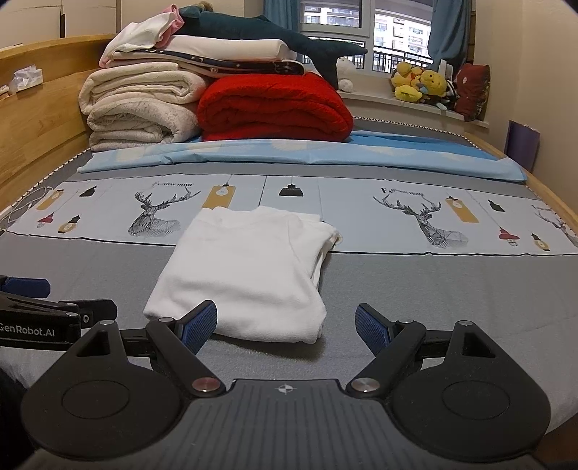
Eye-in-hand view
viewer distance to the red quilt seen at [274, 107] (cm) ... 85.6
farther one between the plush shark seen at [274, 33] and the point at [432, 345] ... plush shark seen at [274, 33]
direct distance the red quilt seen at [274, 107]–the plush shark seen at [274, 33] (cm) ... 38.5
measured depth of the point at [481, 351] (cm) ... 6.6
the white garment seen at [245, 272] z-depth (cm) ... 34.5
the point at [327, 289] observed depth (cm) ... 38.8
